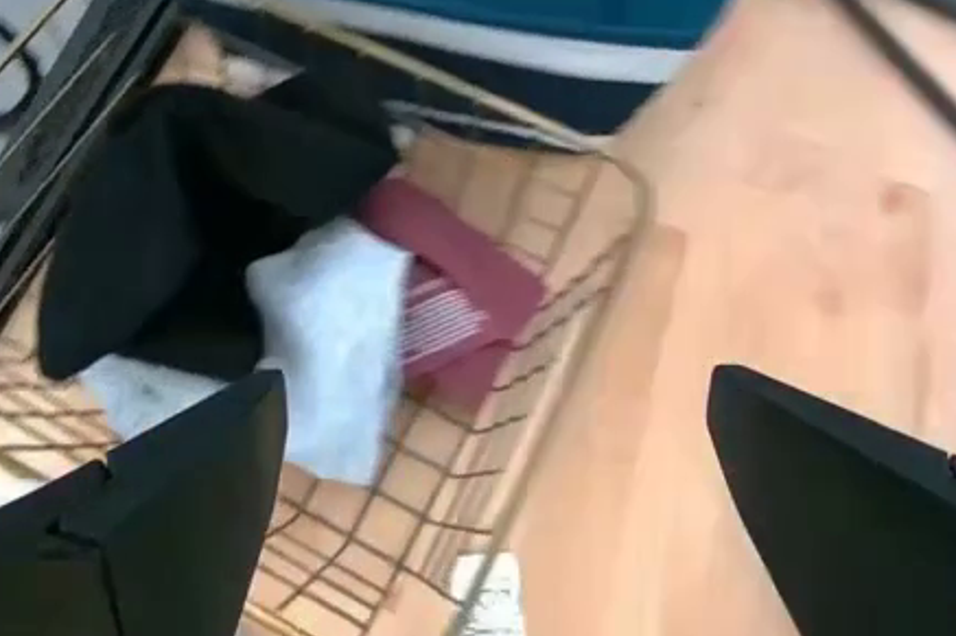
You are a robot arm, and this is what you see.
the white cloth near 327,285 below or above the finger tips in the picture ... Above
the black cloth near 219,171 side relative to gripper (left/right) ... Left
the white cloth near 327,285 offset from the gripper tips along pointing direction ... 18 cm
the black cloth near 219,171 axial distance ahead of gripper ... 20 cm
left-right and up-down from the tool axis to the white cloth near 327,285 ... 5 cm left / 5 cm down
